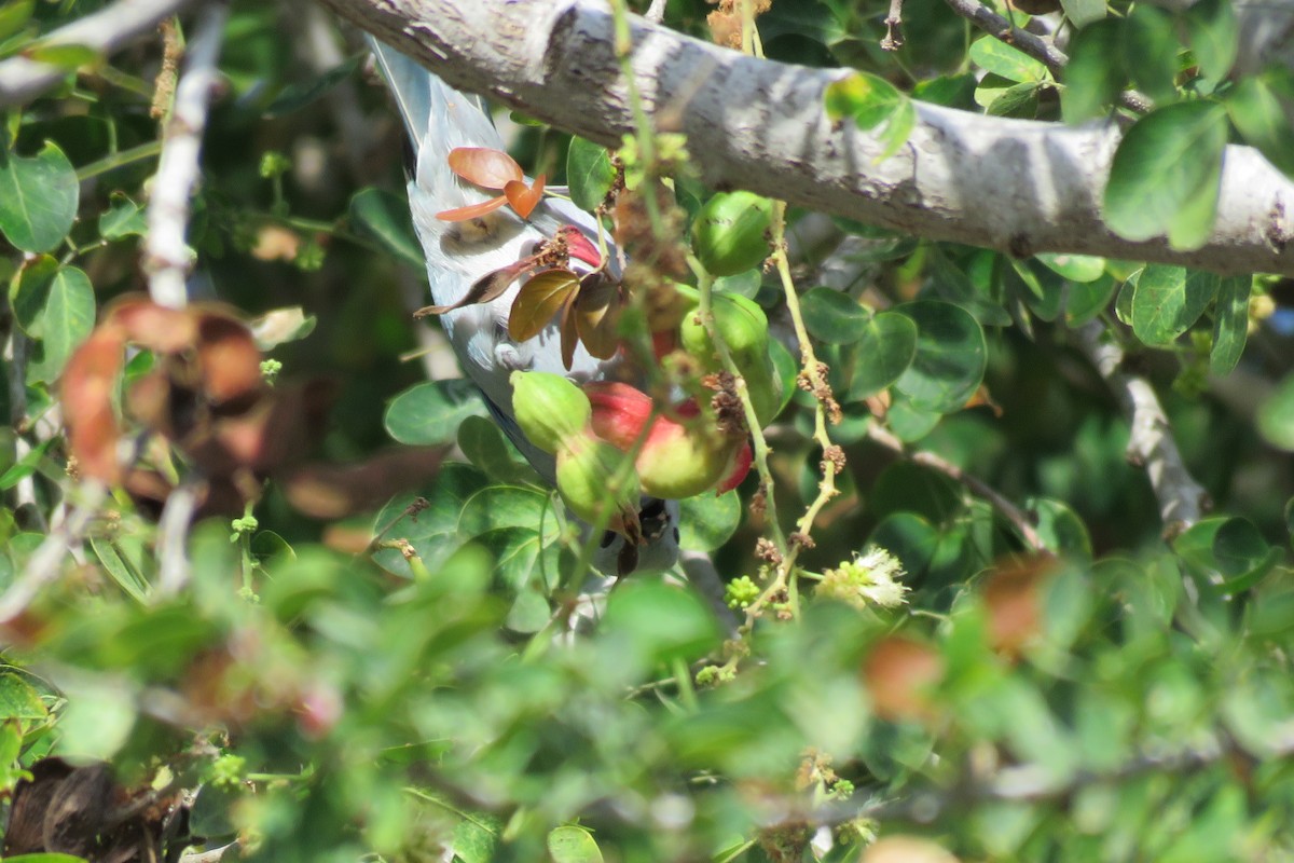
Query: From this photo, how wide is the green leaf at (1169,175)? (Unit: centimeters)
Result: 3.0
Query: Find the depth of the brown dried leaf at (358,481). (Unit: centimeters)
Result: 48.2
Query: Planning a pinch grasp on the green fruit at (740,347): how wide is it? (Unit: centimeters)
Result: 2.3
